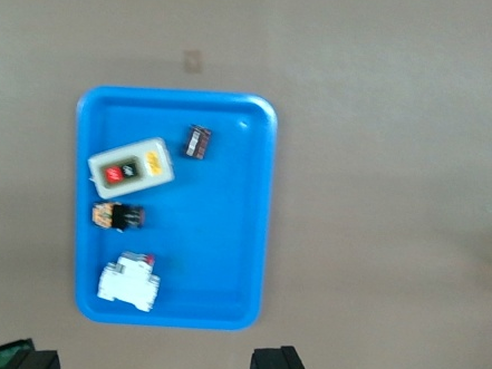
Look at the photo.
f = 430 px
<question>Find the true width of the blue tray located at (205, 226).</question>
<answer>26.2 cm</answer>
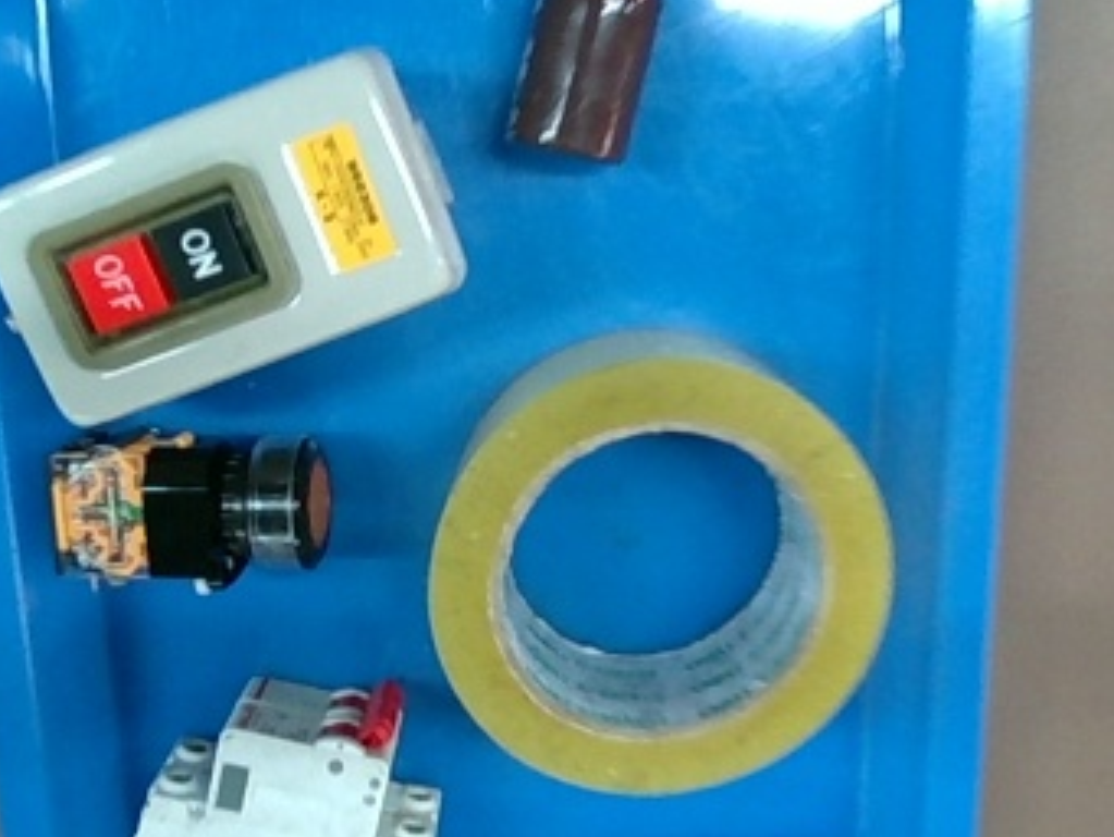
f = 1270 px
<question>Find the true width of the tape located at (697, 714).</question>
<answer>11.0 cm</answer>
